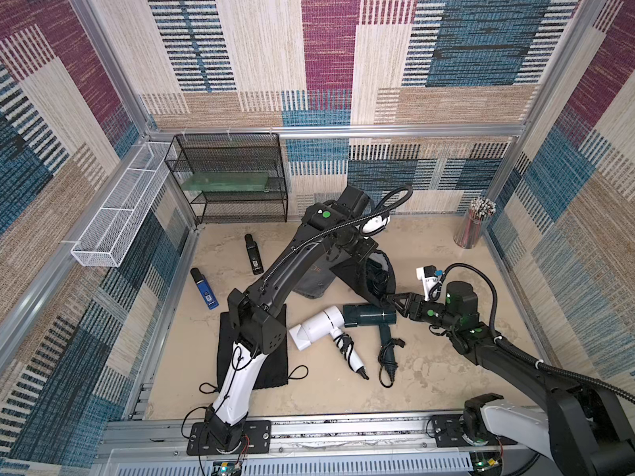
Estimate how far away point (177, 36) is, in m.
0.758
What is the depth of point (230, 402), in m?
0.622
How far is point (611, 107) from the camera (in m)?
0.690
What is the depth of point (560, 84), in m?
0.840
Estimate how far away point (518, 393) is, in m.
0.532
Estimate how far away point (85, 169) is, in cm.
71.6
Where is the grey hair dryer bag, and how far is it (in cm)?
(313, 283), 102.8 cm
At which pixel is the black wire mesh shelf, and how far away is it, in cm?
(224, 177), 108.9 cm
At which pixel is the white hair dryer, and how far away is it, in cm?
(316, 324), 89.1 cm
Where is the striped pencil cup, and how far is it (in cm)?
(468, 235), 108.0 cm
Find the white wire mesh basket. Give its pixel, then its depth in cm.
(106, 238), 72.0 cm
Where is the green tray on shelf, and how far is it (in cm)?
(229, 181), 108.5 cm
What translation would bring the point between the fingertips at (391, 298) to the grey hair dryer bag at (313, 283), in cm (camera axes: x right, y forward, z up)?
-22.6, 18.4, 2.0
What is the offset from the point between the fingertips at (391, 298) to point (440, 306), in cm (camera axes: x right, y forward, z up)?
9.9, -10.3, -0.4
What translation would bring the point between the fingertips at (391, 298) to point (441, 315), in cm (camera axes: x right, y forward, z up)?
9.7, -11.6, -2.4
